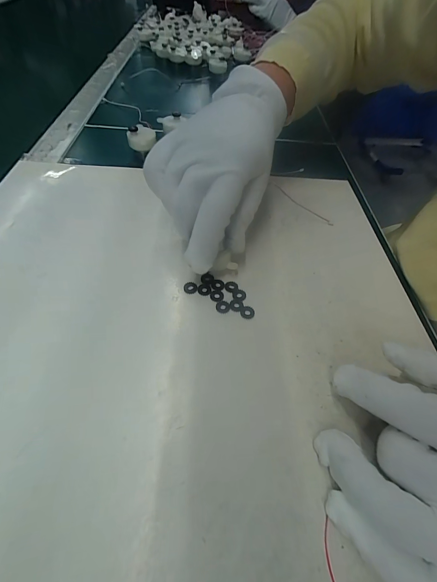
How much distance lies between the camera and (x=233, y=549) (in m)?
0.127

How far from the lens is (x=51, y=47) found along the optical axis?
1.059m

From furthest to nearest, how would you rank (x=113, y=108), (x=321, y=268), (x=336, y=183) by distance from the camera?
(x=113, y=108), (x=336, y=183), (x=321, y=268)

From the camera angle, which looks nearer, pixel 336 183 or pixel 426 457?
pixel 426 457

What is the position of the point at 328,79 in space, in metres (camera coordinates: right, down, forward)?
(0.107, -0.205, 0.266)

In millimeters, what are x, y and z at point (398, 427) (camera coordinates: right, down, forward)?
(92, 70, 137)

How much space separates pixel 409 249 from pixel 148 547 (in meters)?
0.267

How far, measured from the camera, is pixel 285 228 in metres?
0.274

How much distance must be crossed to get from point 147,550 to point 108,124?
1.453ft

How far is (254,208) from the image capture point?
22.1 centimetres

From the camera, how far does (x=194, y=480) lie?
0.141m

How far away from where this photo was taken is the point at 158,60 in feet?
1.706

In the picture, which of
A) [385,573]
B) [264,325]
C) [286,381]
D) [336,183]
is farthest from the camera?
[336,183]

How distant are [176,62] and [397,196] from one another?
1.644m

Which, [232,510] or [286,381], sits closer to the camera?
[232,510]

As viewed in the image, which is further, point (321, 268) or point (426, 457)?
point (321, 268)

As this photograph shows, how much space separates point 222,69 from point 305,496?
0.612 meters

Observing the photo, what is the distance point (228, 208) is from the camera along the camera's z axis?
19.5 centimetres

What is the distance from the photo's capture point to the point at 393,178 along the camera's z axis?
164.7 centimetres

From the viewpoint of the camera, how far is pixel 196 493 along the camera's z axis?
13.8cm

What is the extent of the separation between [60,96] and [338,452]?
1.643 metres

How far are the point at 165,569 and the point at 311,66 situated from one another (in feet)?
1.193

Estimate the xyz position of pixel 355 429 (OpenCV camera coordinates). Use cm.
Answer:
(8.3, 8.4, 16.3)
